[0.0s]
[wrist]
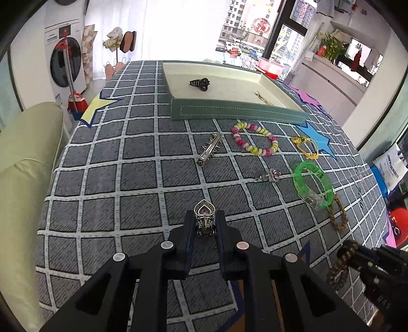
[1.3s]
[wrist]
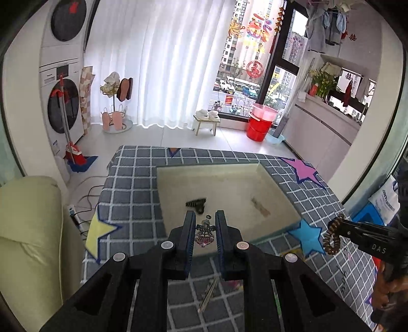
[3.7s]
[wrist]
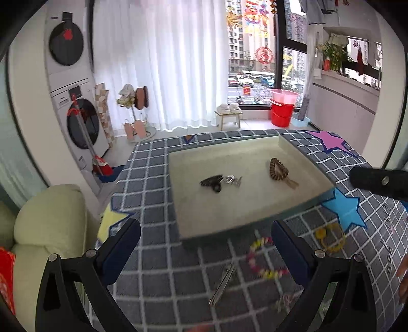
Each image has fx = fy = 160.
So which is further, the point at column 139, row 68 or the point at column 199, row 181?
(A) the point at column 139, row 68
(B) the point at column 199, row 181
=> (A)
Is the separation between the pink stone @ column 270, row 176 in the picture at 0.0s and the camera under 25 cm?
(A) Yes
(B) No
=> (A)
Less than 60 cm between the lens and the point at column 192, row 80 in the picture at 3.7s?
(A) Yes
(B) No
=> (B)
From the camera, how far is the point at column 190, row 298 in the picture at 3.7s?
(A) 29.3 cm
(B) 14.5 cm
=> (B)
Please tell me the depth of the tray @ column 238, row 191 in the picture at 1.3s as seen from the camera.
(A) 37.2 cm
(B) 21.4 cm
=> (A)
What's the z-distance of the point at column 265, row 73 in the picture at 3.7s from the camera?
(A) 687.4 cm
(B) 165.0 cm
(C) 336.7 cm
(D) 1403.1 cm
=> (B)
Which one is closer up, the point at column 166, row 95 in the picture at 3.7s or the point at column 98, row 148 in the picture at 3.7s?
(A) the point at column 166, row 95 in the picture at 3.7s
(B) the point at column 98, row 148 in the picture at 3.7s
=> (B)
